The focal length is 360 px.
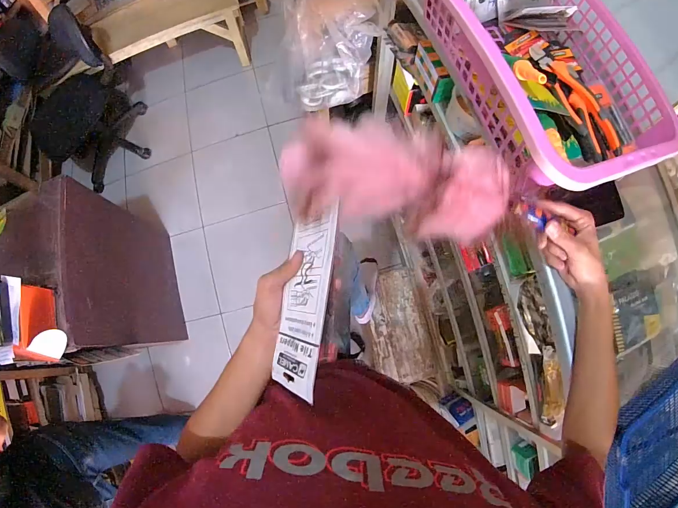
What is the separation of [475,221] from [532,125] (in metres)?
0.117

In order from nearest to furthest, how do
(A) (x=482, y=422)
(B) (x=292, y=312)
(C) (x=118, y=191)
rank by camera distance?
(B) (x=292, y=312)
(A) (x=482, y=422)
(C) (x=118, y=191)

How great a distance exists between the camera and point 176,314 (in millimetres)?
1368

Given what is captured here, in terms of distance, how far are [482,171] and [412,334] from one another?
101.0 cm

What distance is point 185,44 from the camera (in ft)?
5.765

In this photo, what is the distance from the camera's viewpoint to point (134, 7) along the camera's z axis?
1352mm

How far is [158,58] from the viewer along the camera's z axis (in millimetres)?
1715

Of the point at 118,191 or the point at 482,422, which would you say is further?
the point at 118,191

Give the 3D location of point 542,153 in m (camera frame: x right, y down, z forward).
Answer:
(0.202, -0.094, 0.297)

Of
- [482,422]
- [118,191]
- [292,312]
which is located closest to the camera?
[292,312]

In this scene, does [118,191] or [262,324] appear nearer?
[262,324]

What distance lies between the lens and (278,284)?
37.6 cm

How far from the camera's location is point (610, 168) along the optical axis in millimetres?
291

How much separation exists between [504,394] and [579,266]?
0.548 metres

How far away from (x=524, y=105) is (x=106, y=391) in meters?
1.866

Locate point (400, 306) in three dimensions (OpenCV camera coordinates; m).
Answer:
(0.219, 0.189, 1.253)

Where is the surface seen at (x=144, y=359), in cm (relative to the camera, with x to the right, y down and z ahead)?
(-89.7, 51.0, 142.3)

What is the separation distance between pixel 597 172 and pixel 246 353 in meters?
0.442

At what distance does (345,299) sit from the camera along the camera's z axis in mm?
743

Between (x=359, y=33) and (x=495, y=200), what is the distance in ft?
2.164

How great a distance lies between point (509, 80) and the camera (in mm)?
309

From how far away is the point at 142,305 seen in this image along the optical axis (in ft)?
3.849

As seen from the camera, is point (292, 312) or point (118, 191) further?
point (118, 191)
